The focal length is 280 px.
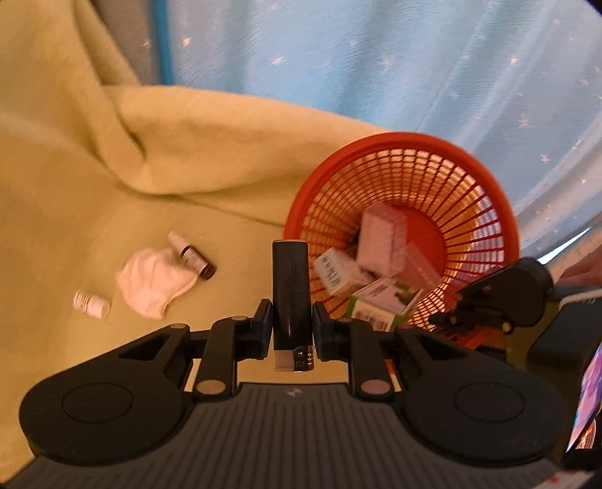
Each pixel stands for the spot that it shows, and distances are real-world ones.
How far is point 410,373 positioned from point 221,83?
40.9 cm

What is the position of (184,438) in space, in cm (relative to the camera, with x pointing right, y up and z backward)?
(-2.3, -3.8, -4.3)

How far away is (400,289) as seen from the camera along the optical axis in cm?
27.9

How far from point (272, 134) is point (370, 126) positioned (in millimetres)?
110

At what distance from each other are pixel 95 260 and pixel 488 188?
463 millimetres

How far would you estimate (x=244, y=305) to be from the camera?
1.114 ft

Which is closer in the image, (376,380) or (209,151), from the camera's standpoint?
(376,380)

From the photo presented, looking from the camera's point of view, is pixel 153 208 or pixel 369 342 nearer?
pixel 369 342

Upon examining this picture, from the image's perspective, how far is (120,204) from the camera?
0.350 m

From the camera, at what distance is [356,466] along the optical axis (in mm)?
38

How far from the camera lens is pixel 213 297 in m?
0.334

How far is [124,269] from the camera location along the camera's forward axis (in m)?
0.315

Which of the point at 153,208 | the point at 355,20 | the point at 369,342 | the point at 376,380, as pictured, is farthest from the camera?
the point at 153,208

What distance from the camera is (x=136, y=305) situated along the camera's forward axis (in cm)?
29.5

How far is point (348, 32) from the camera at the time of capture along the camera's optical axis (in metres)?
0.260

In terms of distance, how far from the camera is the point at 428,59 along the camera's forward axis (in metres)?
0.272

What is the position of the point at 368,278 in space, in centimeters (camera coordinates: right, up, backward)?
(7.7, -3.2, -28.4)

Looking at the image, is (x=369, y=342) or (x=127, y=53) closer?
(x=369, y=342)

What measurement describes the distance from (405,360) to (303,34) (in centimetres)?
35.6

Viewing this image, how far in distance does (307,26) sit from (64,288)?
0.460m

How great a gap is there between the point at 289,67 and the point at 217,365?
365 millimetres

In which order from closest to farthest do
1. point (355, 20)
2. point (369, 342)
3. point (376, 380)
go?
point (376, 380) → point (369, 342) → point (355, 20)

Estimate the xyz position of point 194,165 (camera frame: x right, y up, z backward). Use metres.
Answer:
(-0.129, 0.106, -0.328)
